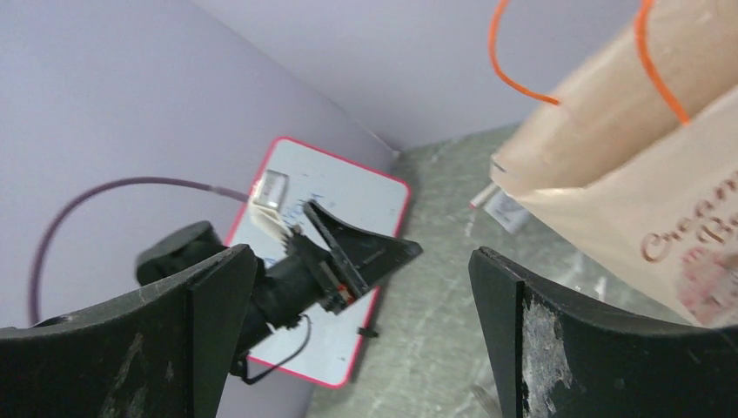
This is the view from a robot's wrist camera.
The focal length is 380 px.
### Give me the depth of pixel (480,244).
[A] 15.7 inches
[B] 24.5 inches
B

### Straight-line distance, pixel (348,262) to pixel (165,169)?
[A] 10.2 inches
[B] 18.8 inches
B

### Pixel (432,394) vs pixel (165,169), which is nearer the lens?
[A] pixel (165,169)
[B] pixel (432,394)
B

### Could you check if pixel (348,262) is closer to the camera than 23 inches?
[A] Yes
[B] No
A

